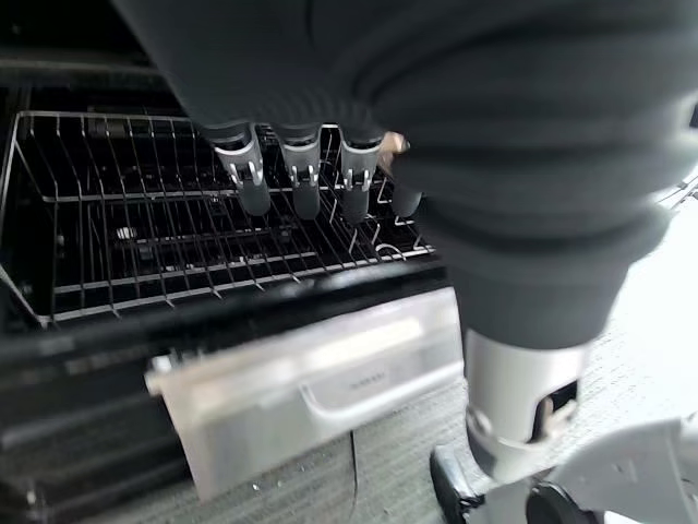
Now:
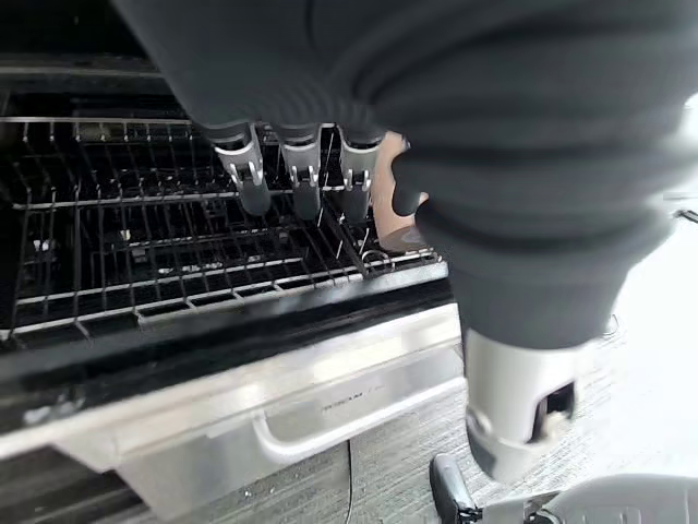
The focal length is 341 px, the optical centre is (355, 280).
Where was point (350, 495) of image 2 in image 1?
[355, 486]
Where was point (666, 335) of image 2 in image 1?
[648, 332]
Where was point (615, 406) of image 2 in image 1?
[602, 399]
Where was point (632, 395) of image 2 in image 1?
[617, 389]
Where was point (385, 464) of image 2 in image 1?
[387, 457]
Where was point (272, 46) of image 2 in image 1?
on the gripper
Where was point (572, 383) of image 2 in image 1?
on the gripper
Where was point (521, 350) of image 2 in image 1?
on the gripper
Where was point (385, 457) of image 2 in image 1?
[387, 450]
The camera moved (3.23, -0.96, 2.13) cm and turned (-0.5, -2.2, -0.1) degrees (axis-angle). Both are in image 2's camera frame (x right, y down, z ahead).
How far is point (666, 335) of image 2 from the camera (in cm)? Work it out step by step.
In image 1: (648, 332)
Lens distortion: small
With the camera's turn undone = (648, 332) rotated by (0.5, 2.2, 0.1) degrees = (671, 331)
Disparity in x = 671 - 666 = 5 px, too small to triangulate
Depth ≈ 107.0 cm
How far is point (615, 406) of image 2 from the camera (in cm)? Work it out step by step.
In image 1: (602, 399)
Lens distortion: small
With the camera's turn undone = (602, 399) rotated by (0.5, 2.2, 0.1) degrees = (622, 400)
Disparity in x = 622 - 615 = 7 px, too small to triangulate
Depth ≈ 88.6 cm
